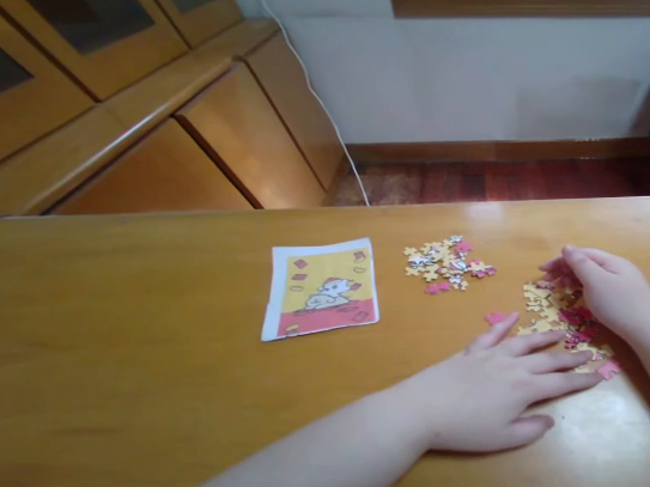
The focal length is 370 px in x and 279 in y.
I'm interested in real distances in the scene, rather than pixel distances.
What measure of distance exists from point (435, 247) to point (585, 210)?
0.215m

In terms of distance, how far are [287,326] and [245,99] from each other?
102.8 cm

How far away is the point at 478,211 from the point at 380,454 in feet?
1.224

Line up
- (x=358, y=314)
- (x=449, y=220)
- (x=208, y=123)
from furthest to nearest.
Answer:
(x=208, y=123) > (x=449, y=220) > (x=358, y=314)

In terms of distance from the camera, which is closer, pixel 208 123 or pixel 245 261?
pixel 245 261

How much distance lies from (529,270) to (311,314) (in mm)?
233

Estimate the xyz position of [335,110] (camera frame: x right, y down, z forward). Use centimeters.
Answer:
(4.2, -69.7, 164.0)

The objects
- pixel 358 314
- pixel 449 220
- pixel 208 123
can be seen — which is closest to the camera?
pixel 358 314

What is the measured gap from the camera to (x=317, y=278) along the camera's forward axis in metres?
0.456

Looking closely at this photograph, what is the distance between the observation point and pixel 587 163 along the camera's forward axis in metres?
1.540

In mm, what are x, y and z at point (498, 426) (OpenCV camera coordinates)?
(107, 167, 229)

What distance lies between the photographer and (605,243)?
14.07 inches

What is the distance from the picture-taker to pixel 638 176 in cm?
136.3

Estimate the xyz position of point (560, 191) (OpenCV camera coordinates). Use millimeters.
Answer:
(971, -326, 1439)

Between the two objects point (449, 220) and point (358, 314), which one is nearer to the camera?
point (358, 314)

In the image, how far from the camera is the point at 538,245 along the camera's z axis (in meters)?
0.390

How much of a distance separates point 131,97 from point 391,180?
3.427ft

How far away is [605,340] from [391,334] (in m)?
0.207

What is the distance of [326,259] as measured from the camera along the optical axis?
475 millimetres

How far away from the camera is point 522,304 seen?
0.338 meters

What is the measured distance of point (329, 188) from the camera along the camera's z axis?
168.1 centimetres

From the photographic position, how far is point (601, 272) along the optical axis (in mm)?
260
